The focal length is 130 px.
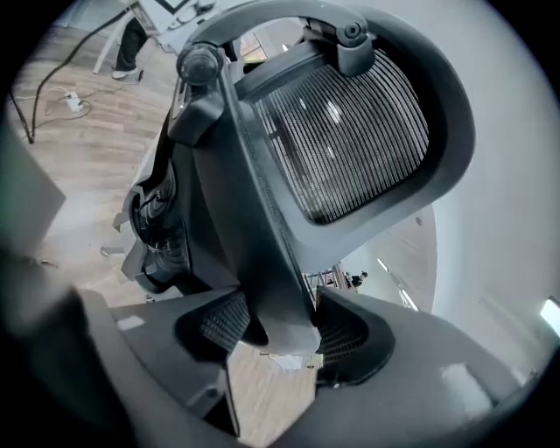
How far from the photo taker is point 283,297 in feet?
0.27

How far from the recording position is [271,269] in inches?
3.09
